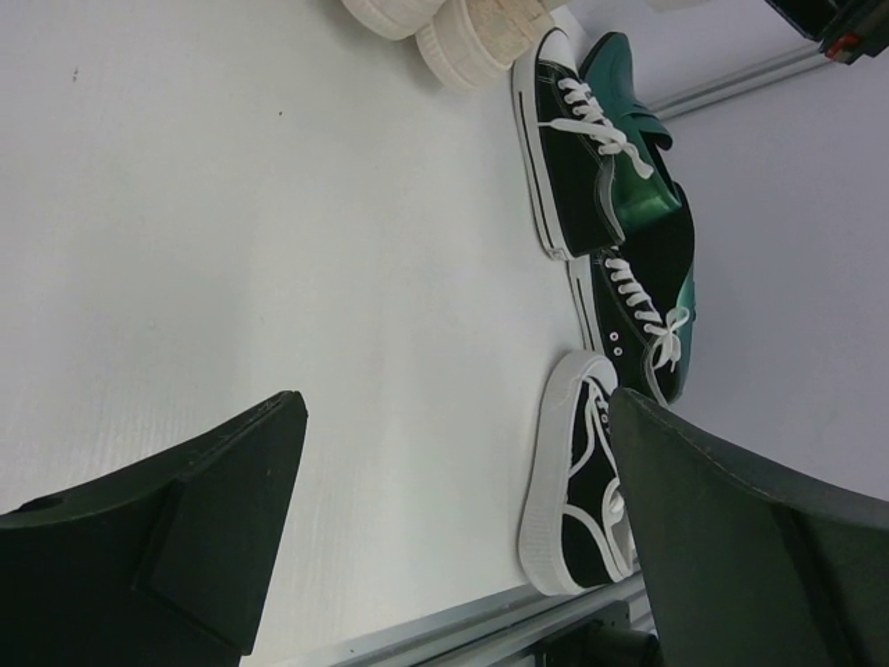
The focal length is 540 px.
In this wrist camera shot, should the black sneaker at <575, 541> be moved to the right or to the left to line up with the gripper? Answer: left
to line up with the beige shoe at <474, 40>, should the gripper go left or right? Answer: right
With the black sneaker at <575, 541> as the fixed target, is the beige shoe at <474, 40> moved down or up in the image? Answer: down
